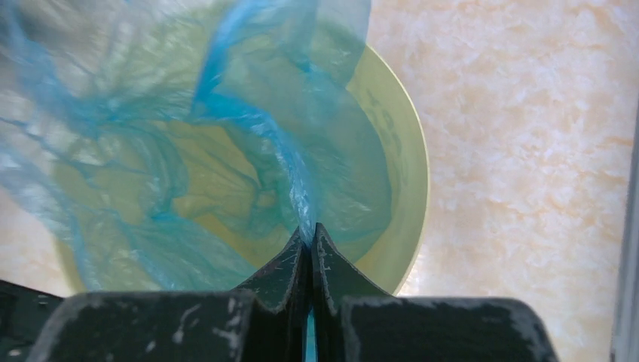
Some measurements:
[request] The point at (599, 265) — depth? Measure in millimeters.
[reply] 393 mm
[request] How far off is the point at (596, 32) from whoever took this picture? Measure in millimeters.
[reply] 437 mm
[request] How far is it from the point at (485, 279) over to the point at (596, 32)? Measure in millimeters.
[reply] 368 mm
